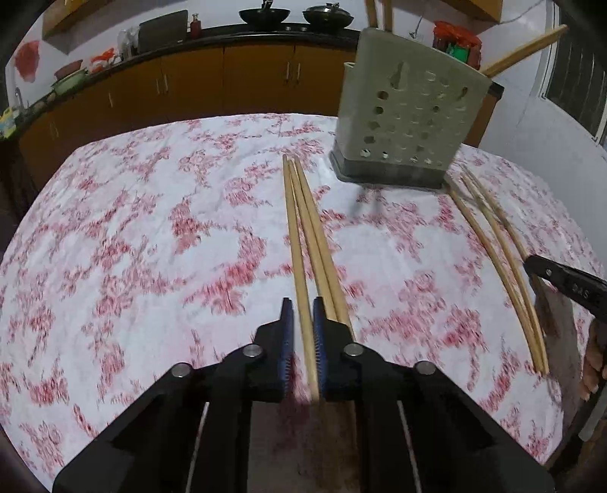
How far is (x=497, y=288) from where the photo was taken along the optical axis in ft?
0.497

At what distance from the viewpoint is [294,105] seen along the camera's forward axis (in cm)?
120.0

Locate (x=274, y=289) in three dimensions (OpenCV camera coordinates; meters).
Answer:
(-0.017, 0.026, 0.140)

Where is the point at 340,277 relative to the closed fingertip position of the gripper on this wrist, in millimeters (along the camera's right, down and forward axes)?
(25, -15, 18)

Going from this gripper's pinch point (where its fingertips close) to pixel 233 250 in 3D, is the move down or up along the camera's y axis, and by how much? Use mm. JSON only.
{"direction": "up", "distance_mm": 32}

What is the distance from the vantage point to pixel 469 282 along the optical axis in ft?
0.504

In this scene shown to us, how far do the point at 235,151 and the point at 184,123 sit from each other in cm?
14.4

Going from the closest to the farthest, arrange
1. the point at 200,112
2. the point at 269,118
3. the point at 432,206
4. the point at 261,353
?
the point at 261,353 < the point at 432,206 < the point at 269,118 < the point at 200,112

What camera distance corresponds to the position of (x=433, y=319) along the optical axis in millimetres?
133

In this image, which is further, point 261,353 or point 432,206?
point 432,206

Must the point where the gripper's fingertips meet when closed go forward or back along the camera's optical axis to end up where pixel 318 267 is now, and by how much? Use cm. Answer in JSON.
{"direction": "forward", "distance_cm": 1.9}

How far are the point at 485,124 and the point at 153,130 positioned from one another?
2116 mm

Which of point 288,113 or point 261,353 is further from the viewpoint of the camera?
point 288,113

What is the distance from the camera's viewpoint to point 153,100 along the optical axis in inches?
39.00

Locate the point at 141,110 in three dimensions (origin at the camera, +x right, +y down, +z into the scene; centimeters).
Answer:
(-100.5, -84.8, 101.6)

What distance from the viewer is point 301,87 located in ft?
3.644

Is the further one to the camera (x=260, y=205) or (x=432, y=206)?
(x=432, y=206)

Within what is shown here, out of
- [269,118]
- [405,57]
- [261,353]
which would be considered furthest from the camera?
[269,118]

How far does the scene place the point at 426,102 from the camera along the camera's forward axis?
151mm

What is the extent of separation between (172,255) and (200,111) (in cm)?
138.0

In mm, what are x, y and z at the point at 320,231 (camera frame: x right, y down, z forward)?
(13, -11, 168)

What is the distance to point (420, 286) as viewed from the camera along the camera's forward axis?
5.85 inches

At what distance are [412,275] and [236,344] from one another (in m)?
0.125

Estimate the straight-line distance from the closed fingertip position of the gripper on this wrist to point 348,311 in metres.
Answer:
0.028

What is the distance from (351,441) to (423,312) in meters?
0.092

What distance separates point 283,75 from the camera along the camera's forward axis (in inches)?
41.02

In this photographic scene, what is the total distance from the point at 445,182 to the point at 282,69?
3.987 feet
